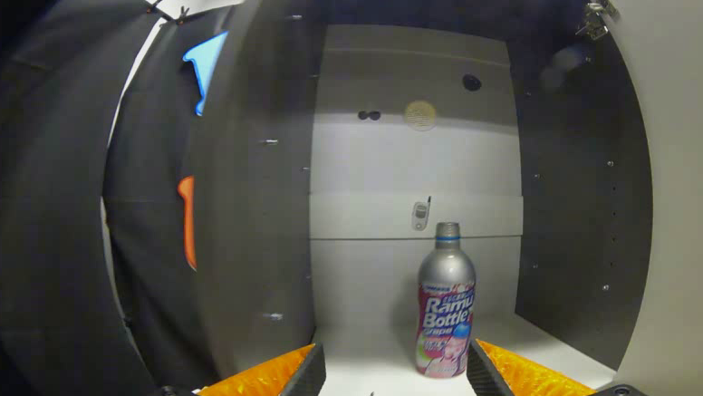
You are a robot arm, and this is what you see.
- Distance (point x=191, y=103, the silver bottle @ x=447, y=307): 77.1cm.
- Distance (point x=562, y=295, point x=207, y=237): 39.2cm.
- Distance (point x=582, y=269, point x=427, y=323): 20.5cm.
- Distance (point x=378, y=105, point x=535, y=386): 43.3cm.
- the silver bottle @ x=447, y=307 camera depth: 23.7cm.
- point x=582, y=269-to-point x=378, y=105 depth gap: 17.8cm.
- further back: point x=207, y=237 or point x=562, y=295: Point x=562, y=295.
- distance camera to point x=191, y=103: 64.6cm.
